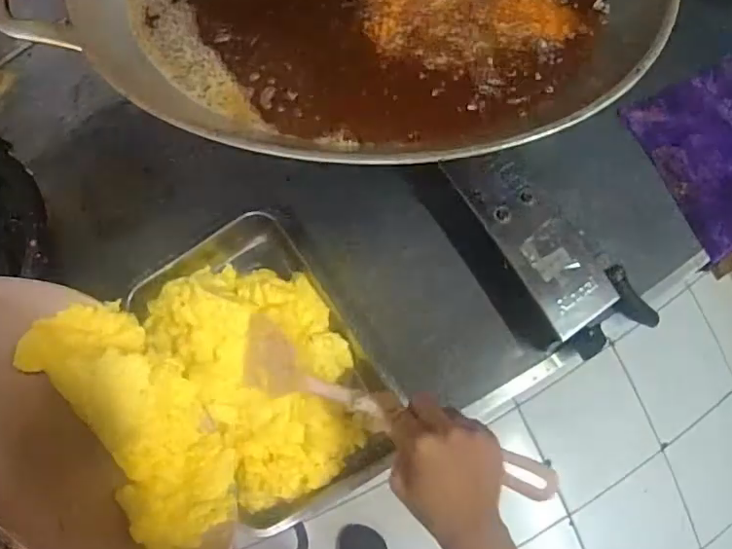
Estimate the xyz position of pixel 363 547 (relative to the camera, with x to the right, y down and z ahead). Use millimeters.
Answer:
(20, 573, 1188)

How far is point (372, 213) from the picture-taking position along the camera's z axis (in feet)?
2.212

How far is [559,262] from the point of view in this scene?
586 millimetres

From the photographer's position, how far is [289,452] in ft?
1.863

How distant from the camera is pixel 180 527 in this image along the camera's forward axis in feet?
1.578

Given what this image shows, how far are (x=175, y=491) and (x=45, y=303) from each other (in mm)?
217

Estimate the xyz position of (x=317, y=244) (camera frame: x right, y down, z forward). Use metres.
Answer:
(-0.055, -0.033, 0.672)

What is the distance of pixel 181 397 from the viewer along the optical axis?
20.88 inches

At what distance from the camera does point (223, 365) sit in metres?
0.594

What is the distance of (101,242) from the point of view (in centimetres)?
70.3

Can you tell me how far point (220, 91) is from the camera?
1.484 ft

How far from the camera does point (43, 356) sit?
0.474 metres

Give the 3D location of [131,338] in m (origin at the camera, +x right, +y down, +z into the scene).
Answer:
(-0.216, 0.059, 0.521)
